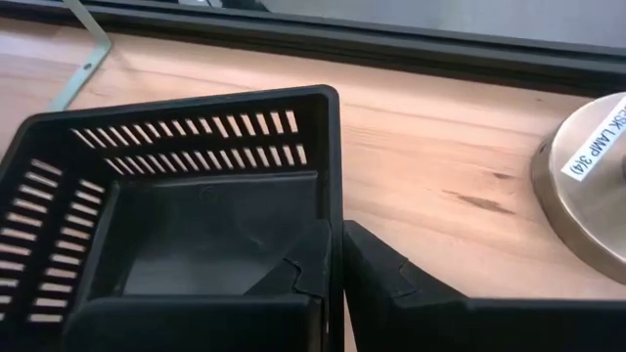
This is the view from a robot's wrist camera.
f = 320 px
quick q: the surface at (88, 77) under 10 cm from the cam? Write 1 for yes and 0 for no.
0
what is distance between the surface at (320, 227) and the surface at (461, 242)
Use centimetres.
9.5 cm
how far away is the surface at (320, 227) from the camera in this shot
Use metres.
0.097 m
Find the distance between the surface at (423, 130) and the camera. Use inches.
7.4 in
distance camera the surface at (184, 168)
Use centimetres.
17.7 cm
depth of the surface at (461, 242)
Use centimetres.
15.7 cm
